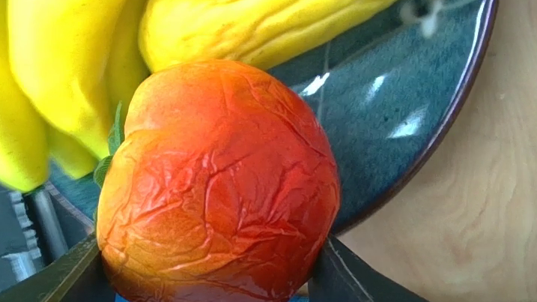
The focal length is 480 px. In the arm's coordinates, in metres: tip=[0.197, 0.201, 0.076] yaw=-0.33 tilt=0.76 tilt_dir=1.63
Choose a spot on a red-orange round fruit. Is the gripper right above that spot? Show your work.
Red-orange round fruit: pixel (218, 189)
Spot straight below the gripper: (207, 243)
Gap right in the picture ≈ 0.015 m
Gap up in the picture ≈ 0.024 m
Picture right, in the arm's axes = (cos(yaw), sin(yaw)) = (cos(-0.33), sin(-0.33)) = (0.946, -0.324)
Picture up, in the arm's axes = (-sin(yaw), cos(yaw)) = (0.324, 0.946)
Move = gap right * picture right + gap up * picture up = 0.015 * (0.946, -0.324) + 0.024 * (0.324, 0.946) = (0.022, 0.018) m
New position = tip + move = (0.197, 0.201) + (0.022, 0.018) = (0.219, 0.219) m
Length of the move = sqrt(0.022^2 + 0.018^2) = 0.028 m
Lined up (within 0.02 m)? 0.028 >= 0.02, so no
